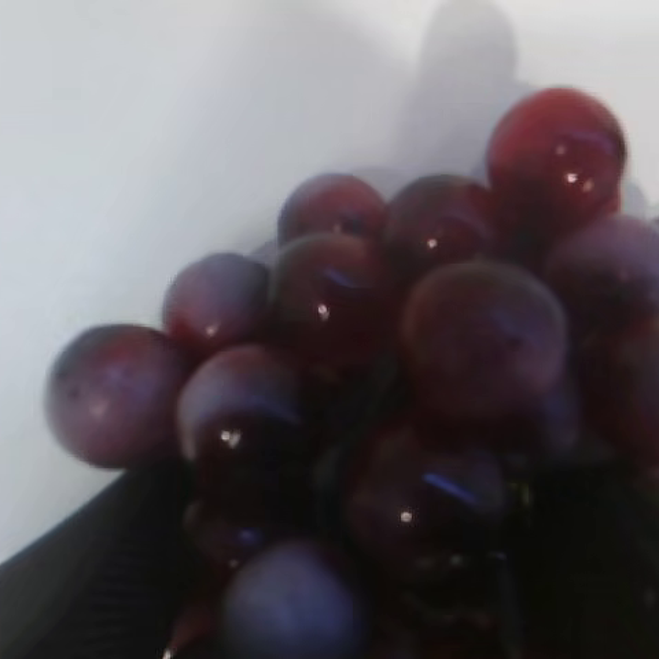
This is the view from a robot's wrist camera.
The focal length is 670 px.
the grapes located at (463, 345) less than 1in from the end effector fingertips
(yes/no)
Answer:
No
